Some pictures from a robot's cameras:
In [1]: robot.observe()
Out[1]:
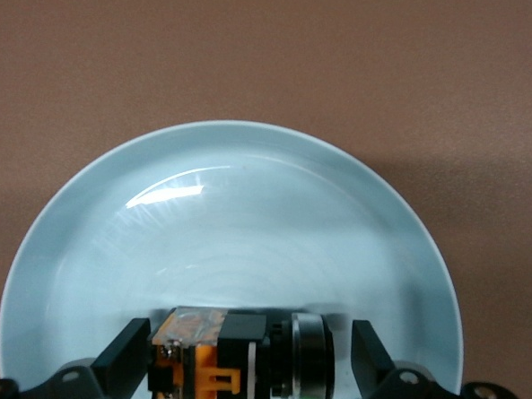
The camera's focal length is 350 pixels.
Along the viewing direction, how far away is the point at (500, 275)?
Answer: 15.1 cm
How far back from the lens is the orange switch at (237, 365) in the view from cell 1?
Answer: 12.0 cm
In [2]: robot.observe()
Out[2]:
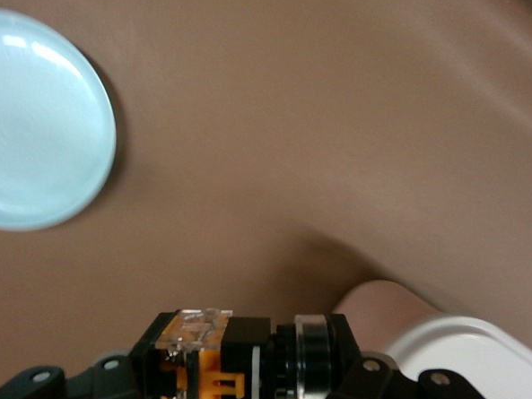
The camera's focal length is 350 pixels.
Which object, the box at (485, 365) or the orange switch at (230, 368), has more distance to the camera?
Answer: the box
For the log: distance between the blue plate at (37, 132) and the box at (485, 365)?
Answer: 42.0 cm
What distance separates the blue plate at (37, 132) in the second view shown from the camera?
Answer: 32.3 cm
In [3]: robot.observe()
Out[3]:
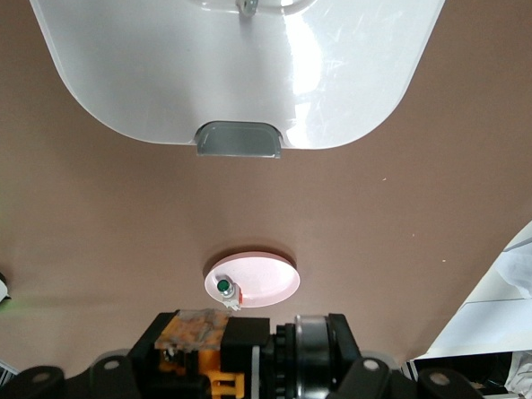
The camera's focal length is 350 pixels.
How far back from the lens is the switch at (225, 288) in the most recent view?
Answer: 67.6 cm
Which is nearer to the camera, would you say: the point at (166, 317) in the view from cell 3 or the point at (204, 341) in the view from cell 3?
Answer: the point at (204, 341) in the view from cell 3
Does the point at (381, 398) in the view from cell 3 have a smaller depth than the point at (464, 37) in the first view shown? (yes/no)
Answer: yes
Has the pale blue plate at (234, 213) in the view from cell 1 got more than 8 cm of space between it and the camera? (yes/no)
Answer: yes
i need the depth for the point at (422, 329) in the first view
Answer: 14.1 cm
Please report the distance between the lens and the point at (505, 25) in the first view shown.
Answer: 14.7 cm
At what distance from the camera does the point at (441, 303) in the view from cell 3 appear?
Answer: 82.2 cm
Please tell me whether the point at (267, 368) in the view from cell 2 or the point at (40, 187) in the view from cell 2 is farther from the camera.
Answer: the point at (40, 187) in the view from cell 2
